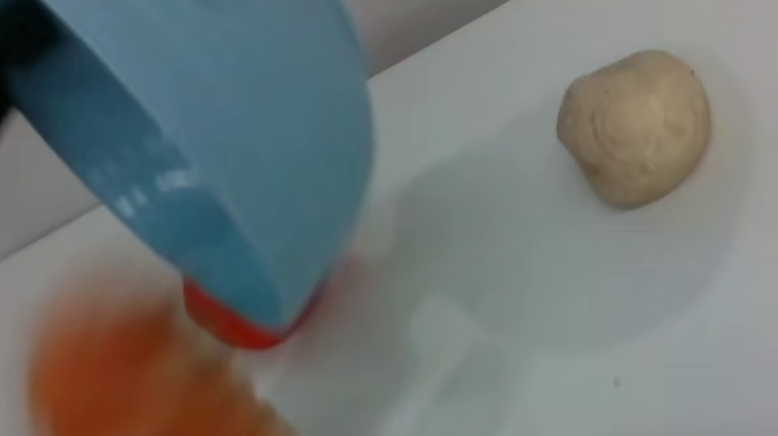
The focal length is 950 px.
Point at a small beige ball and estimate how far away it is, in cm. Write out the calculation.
Position in the image: (633, 127)
Edge pixels: (578, 165), (700, 83)
Span in the image = √((700 − 578)² + (165 − 83)²) = 147 px
Real span ≈ 5.4 cm
Distance = focal length × real span / span in the image = 950 × 5.4 / 147 = 34.9 cm
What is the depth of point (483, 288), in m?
0.422
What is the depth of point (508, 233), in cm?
42.8
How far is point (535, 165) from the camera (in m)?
0.439
